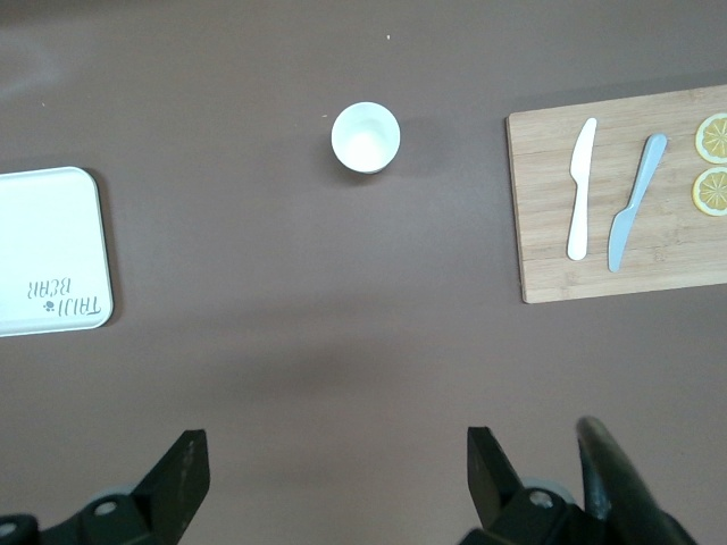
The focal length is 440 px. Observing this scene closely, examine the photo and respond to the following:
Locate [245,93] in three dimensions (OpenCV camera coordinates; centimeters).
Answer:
(-15.7, -23.6, 57.0)

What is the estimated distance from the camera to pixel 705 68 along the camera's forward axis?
0.531 meters

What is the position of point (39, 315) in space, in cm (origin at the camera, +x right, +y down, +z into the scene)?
(-45.6, 5.7, 60.6)

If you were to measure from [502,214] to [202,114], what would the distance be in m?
0.412

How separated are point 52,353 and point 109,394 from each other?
99mm

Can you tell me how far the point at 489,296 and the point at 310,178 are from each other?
0.277 metres

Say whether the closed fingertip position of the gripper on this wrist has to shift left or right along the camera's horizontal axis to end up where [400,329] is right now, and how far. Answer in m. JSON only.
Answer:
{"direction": "right", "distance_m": 0.055}

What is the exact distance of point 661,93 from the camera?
52.9 centimetres

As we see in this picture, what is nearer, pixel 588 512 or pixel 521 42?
pixel 588 512

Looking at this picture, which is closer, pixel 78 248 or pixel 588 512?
pixel 588 512

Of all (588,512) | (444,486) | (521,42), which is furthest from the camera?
(444,486)

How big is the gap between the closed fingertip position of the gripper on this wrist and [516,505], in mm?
77

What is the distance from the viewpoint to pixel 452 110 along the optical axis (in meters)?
0.554

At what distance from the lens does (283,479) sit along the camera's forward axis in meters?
0.602

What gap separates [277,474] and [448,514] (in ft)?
0.782

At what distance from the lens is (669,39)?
1.743 ft

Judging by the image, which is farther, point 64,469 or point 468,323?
point 64,469

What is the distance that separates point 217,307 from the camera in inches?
23.30

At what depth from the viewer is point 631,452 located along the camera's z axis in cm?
56.6

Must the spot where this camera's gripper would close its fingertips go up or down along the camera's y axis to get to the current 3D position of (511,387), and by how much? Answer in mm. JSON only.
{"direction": "down", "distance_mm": 89}

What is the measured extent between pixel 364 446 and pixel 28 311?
1.646 feet

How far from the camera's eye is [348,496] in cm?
59.8

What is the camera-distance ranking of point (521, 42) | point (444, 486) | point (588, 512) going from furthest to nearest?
point (444, 486) → point (521, 42) → point (588, 512)

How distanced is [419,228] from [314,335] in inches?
7.78

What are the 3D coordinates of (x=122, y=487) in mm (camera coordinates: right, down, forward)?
(-346, 303, 617)

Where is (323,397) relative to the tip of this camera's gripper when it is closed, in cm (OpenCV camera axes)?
(-4.7, 10.6, 42.7)

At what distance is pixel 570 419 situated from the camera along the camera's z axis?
57.0cm
